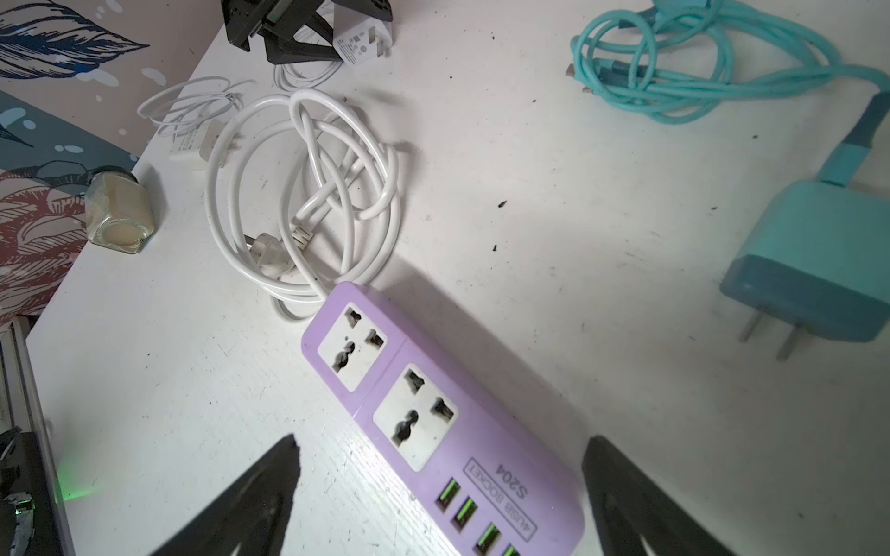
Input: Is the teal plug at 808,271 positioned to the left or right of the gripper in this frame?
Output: Pretty sure it's right.
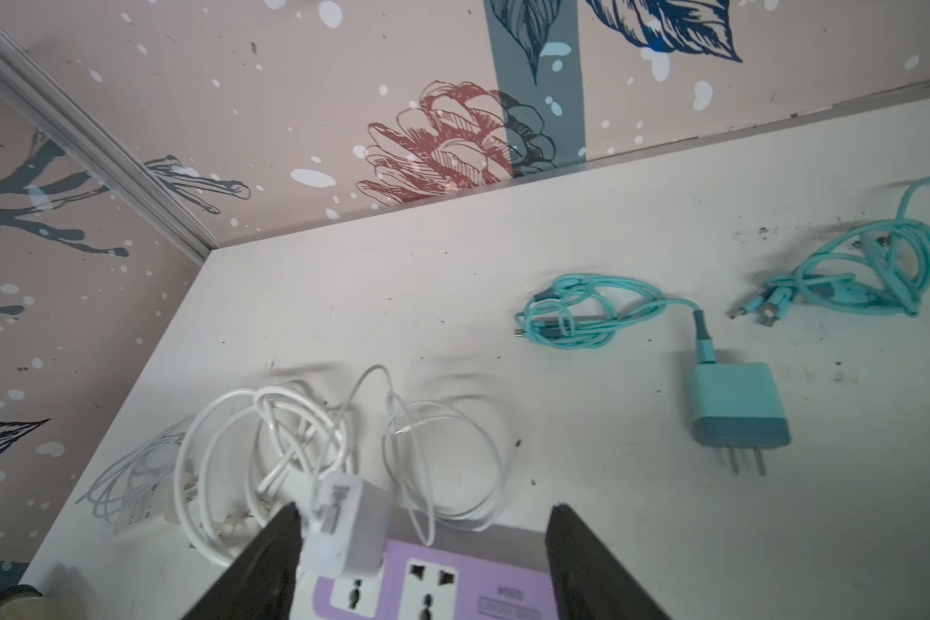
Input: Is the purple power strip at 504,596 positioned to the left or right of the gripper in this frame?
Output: Pretty sure it's right.
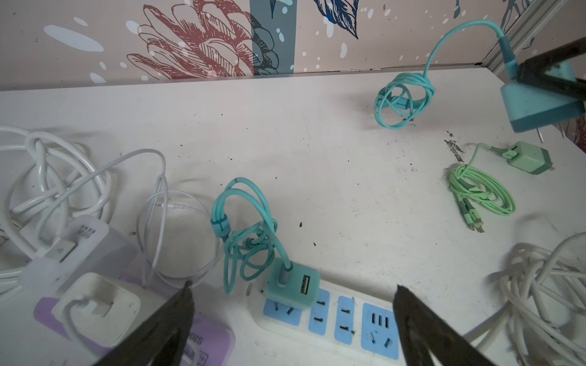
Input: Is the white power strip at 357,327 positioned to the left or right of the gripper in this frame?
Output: Pretty sure it's right.
